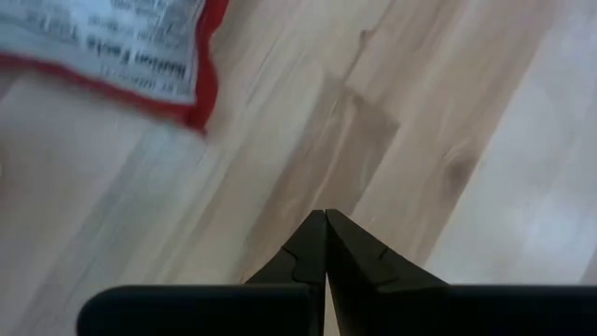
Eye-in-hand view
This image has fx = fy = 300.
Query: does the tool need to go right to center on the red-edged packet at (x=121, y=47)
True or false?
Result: false
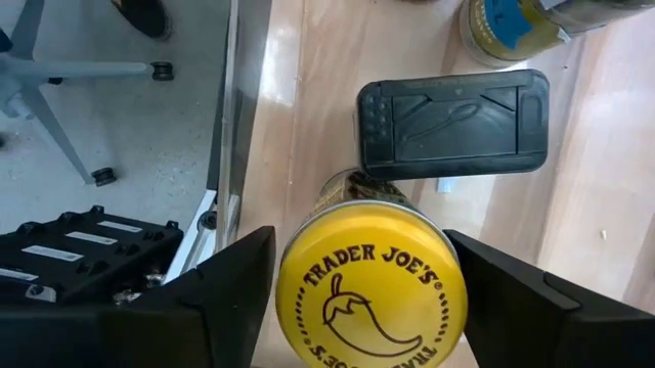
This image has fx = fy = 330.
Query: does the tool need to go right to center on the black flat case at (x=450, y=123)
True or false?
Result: true
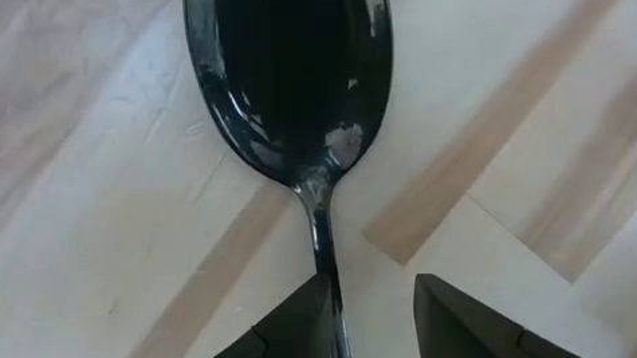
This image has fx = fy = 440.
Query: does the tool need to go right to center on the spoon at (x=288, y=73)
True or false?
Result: false
